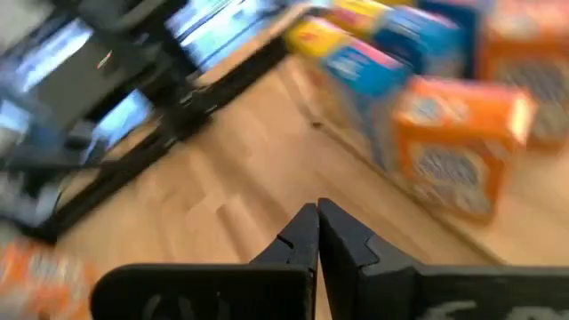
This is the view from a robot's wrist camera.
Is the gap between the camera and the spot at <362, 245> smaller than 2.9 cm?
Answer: no
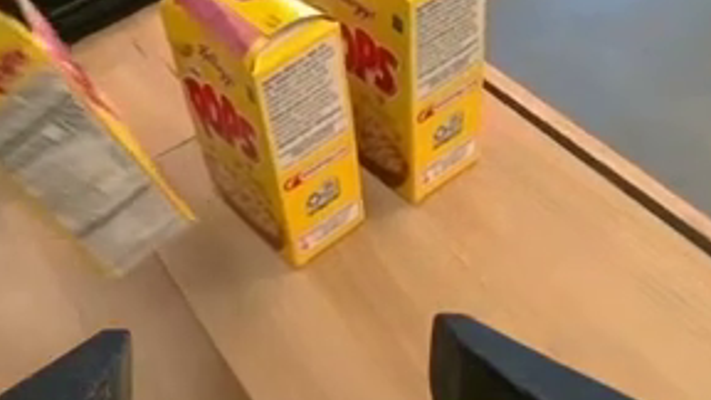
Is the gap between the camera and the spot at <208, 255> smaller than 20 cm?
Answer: no
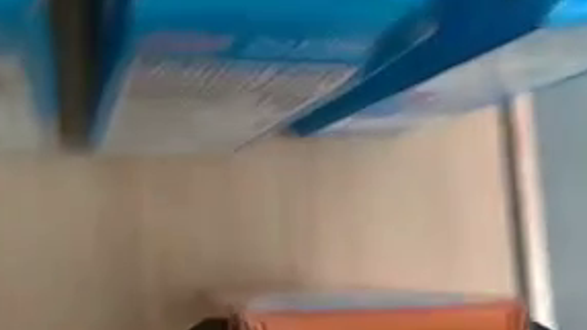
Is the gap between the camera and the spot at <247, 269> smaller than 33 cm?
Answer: yes
